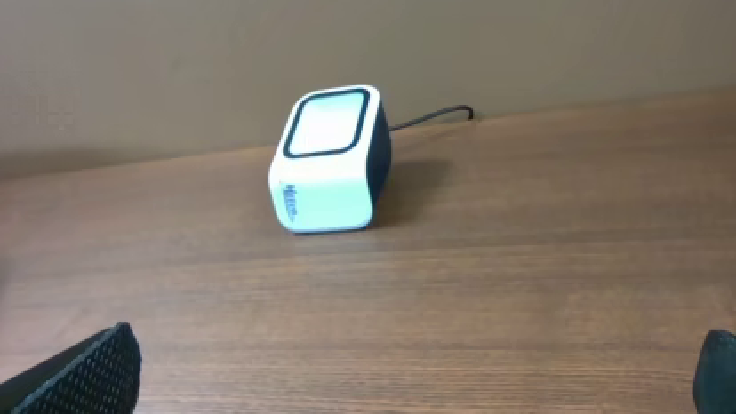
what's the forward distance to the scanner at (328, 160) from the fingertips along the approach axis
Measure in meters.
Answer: 0.357 m
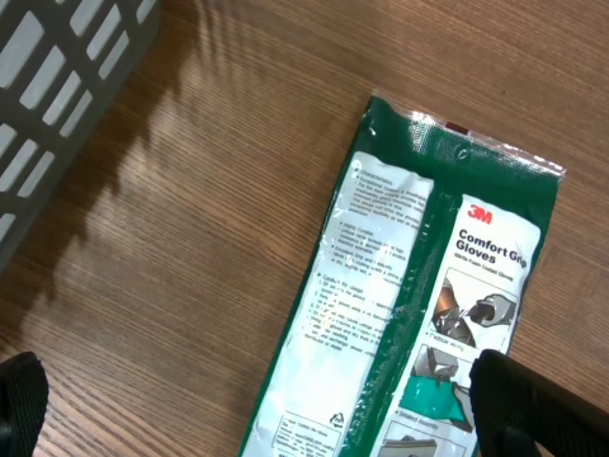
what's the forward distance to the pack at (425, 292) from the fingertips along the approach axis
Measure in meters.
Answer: 0.128 m
